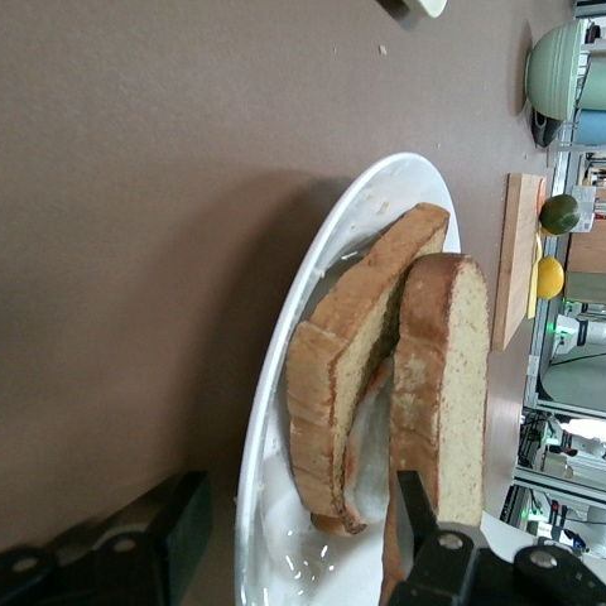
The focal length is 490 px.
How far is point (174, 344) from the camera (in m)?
0.14
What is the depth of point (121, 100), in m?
0.12
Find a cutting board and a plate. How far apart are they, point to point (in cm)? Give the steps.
Cutting board: at (519, 253), depth ≈ 69.5 cm
Plate: at (288, 564), depth ≈ 19.5 cm
Difference in the image plane ≈ 33.6 cm
Depth difference = 69.5 − 19.5 = 50.0 cm
Straight-line distance = √(difference in the image plane² + depth difference²) = √(33.6² + 50.0²) = 60.2 cm
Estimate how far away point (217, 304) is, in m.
0.16
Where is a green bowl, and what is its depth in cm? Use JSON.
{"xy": [552, 62], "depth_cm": 60.2}
